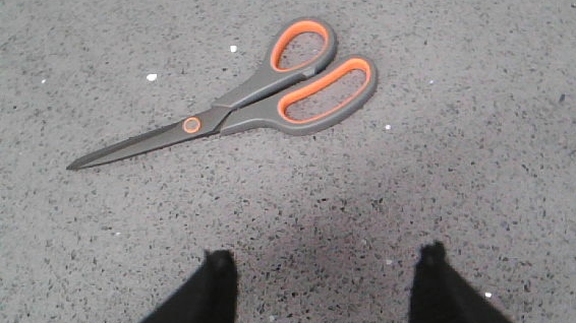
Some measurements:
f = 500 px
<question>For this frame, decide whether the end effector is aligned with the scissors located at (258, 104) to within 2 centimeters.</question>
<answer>no</answer>
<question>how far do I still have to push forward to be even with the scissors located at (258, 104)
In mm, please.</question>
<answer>around 205 millimeters</answer>
